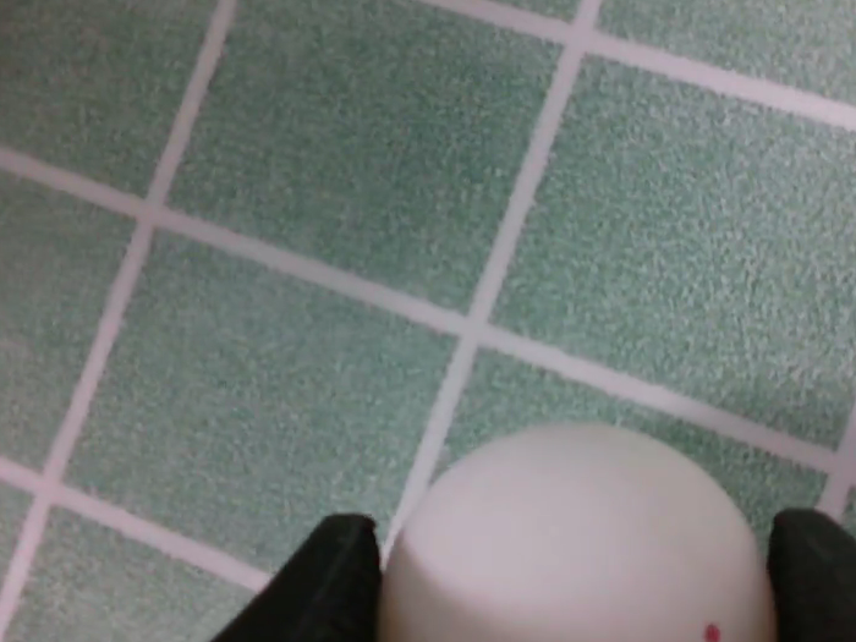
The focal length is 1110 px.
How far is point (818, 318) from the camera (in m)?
0.130
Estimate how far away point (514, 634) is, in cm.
9.2
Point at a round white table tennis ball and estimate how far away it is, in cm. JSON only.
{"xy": [579, 588], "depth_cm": 9.3}
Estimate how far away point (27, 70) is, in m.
0.154
